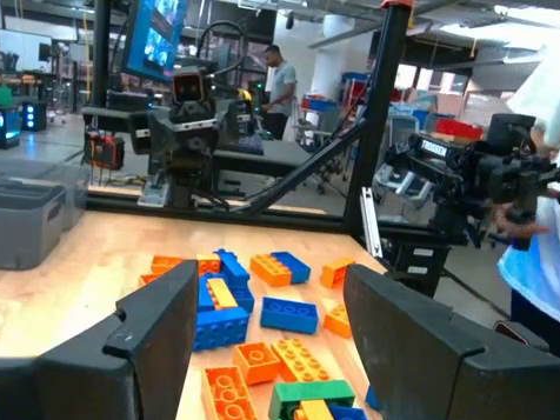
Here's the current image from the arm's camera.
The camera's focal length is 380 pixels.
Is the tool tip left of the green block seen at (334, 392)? yes
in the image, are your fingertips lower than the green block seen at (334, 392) no
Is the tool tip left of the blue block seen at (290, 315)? yes
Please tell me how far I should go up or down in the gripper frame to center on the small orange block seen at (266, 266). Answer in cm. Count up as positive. -20.2
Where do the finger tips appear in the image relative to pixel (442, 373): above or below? above
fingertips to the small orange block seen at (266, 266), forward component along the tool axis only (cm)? 39.9
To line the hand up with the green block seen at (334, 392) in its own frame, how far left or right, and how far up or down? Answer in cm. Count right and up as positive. [6.7, -19.1]
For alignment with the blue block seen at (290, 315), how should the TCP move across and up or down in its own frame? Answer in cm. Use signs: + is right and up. [4.3, -19.8]
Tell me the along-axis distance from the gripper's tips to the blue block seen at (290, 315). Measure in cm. 27.1
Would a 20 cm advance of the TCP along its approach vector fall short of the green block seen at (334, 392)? no
